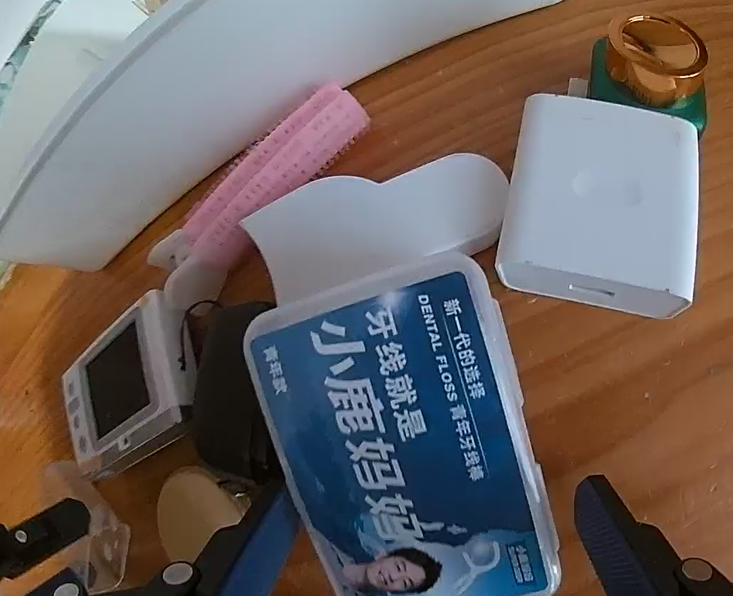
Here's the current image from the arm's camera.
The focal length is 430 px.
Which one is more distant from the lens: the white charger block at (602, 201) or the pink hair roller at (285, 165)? pink hair roller
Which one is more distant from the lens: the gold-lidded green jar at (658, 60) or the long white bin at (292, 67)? long white bin
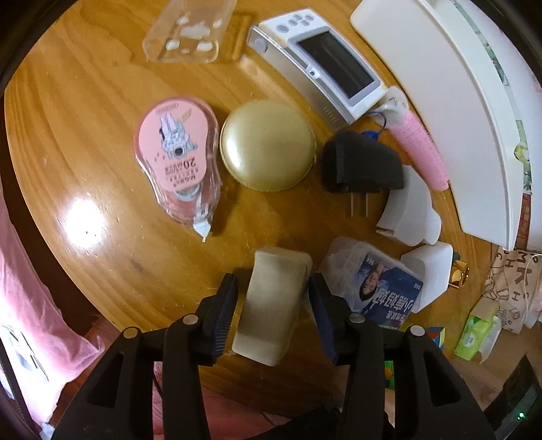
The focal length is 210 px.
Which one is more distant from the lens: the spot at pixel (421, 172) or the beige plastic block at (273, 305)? spot at pixel (421, 172)
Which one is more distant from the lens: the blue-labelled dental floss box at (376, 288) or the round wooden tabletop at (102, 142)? blue-labelled dental floss box
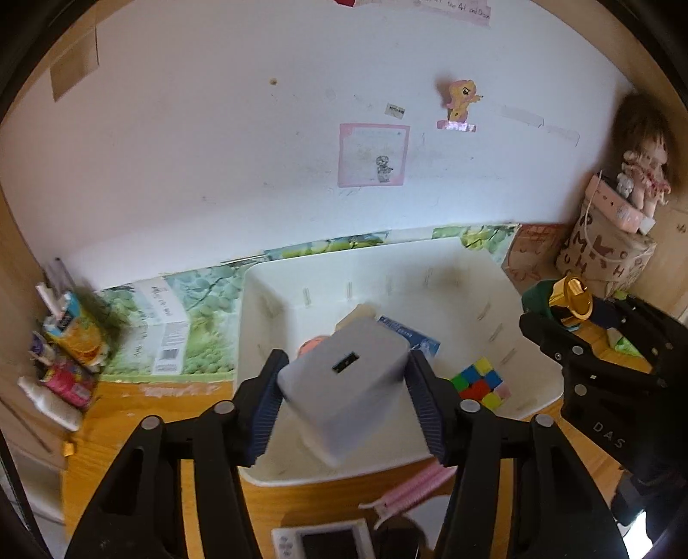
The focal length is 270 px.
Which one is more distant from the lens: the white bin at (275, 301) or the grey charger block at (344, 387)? white bin
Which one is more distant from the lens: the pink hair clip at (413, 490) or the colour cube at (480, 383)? colour cube
